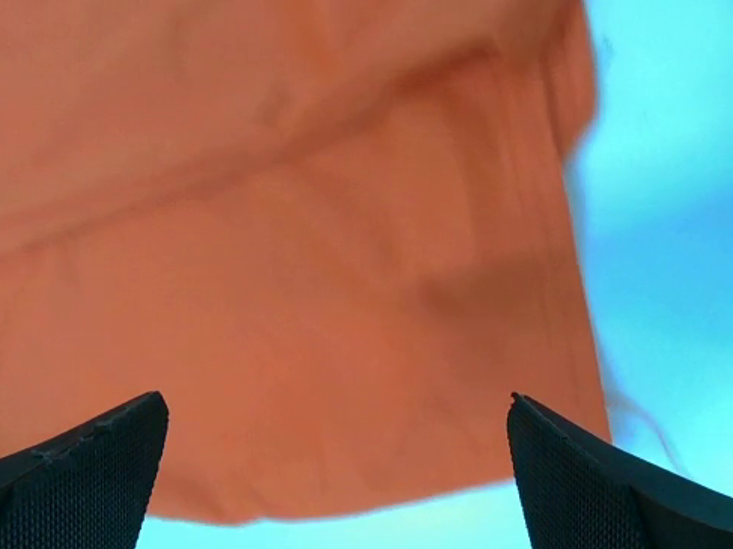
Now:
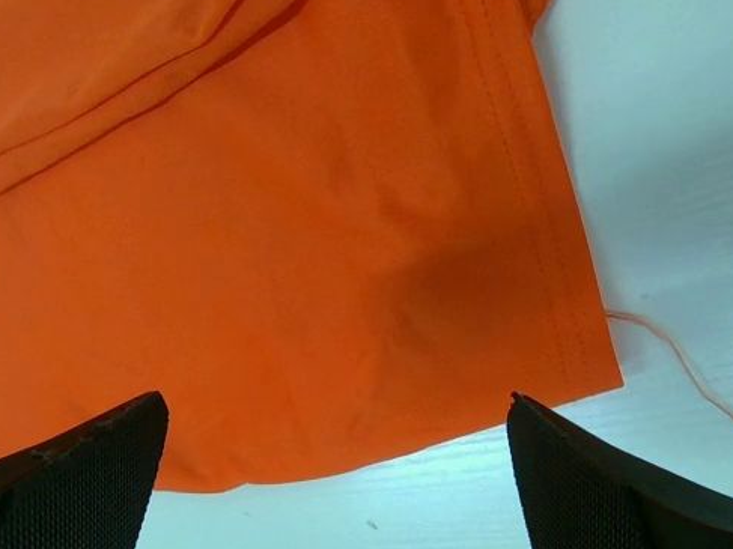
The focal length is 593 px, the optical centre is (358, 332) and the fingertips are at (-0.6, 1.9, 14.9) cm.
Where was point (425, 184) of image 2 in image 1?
[459, 266]
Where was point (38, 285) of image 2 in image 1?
[83, 319]
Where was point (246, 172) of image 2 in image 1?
[300, 244]
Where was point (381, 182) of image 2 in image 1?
[421, 262]
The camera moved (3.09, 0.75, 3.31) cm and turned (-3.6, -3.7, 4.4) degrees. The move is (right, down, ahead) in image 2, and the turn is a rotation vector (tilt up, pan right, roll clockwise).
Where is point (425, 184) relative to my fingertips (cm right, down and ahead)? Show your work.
Same point in image 1: (459, 266)
Lens distortion: small
Corrected for the turn = (459, 266) rotated by (3.6, 3.7, -4.4) degrees = (493, 218)
Disparity in x = 493 − 425 = 68 px
Pixels from centre = 493 − 358 = 135 px
Depth = (focal length × move right − pixels from centre × move ahead) ÷ disparity = (593 × 3.09 − 135 × 3.31) ÷ 68 = (1832.37 − 446.85) ÷ 68 = 1385.52 ÷ 68 = 20.4 cm
Right of the camera = (x − centre x) × depth ÷ focal length = (425 − 358) × 20.4 ÷ 593 = 2.3 cm
Down from the camera = (y − centre y) × depth ÷ focal length = (184 − 332) × 20.4 ÷ 593 = -5.1 cm
From the fingertips = (right, down, depth) − fingertips = (2.3, -5.1, 20.4) − (-0.6, 1.9, 14.9) = (2.9, -7.0, 5.5) cm
Between the fingers? no
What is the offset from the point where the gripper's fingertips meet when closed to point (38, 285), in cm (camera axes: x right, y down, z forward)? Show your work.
Same point in image 1: (83, 319)
Lens distortion: small
Corrected for the turn = (83, 319) rotated by (3.6, 3.7, -4.4) degrees = (126, 302)
Disparity in x = 126 − 38 = 88 px
Pixels from centre = 126 − 358 = -232 px
Depth = (focal length × move right − pixels from centre × move ahead) ÷ disparity = (593 × 3.09 − (-232) × 3.31) ÷ 88 = (1832.37 − (-767.92)) ÷ 88 = 2600.29 ÷ 88 = 29.5 cm
Right of the camera ≈ -16.1 cm
Down from the camera ≈ -2.4 cm
From the fingertips = (right, down, depth) − fingertips = (-16.1, -2.4, 29.5) − (-0.6, 1.9, 14.9) = (-15.5, -4.3, 14.6) cm
Between the fingers? no
